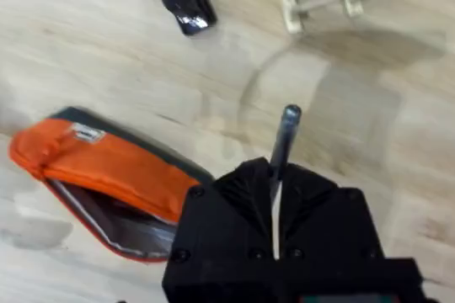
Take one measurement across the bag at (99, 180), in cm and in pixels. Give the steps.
Physical size ≈ 12.2 cm
Edge pixels: (78, 218), (128, 129)
Size in the image = √((128 - 78)² + (218 - 129)²) = 102 px
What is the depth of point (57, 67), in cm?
37.6
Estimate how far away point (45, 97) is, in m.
0.385
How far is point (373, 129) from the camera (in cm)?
37.4
